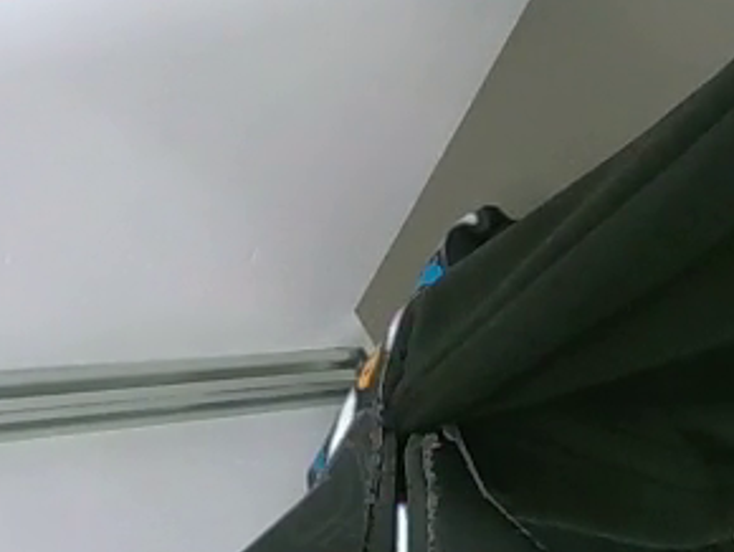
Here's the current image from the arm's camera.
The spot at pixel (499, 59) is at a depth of 57 centimetres.
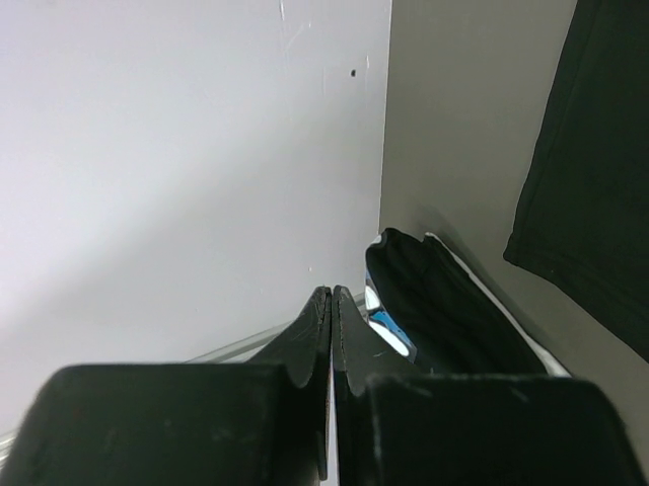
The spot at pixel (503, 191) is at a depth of 29 centimetres.
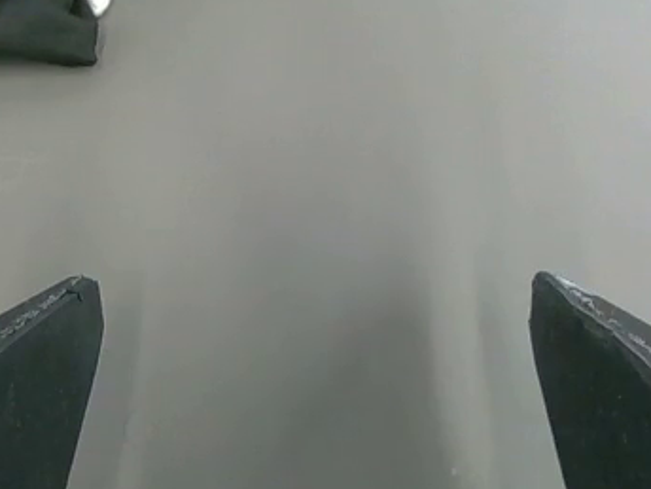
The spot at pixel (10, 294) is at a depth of 20 centimetres.
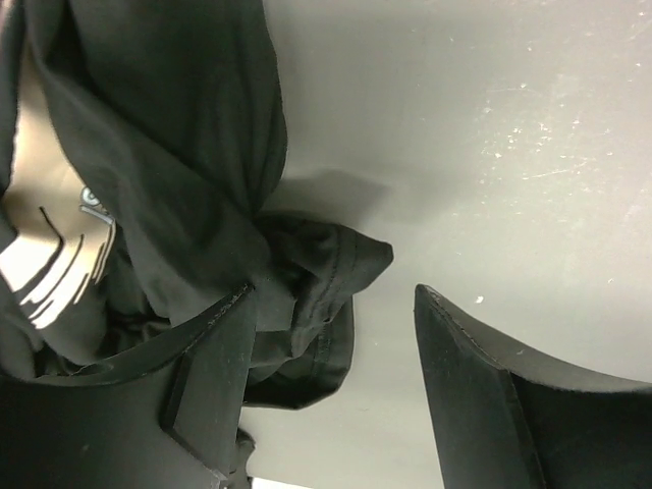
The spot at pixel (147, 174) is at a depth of 12 centimetres.
